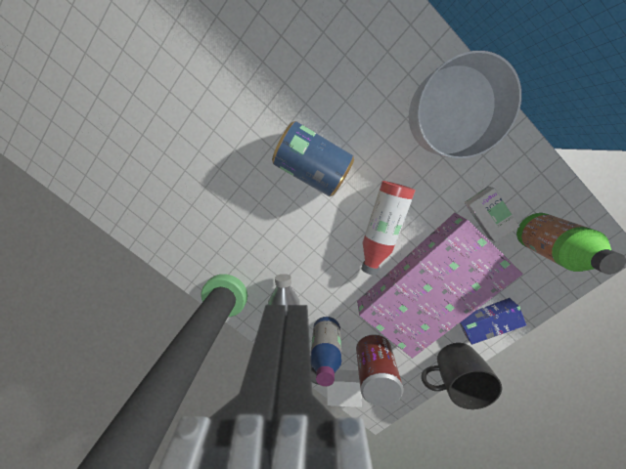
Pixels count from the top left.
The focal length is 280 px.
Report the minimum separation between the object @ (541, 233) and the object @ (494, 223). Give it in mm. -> 13
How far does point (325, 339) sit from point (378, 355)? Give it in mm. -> 105
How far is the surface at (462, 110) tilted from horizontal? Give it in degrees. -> 0
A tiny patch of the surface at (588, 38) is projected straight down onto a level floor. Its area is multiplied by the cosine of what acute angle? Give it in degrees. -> 90
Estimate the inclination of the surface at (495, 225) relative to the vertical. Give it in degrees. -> 90
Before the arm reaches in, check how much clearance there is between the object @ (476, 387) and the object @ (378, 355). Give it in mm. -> 60
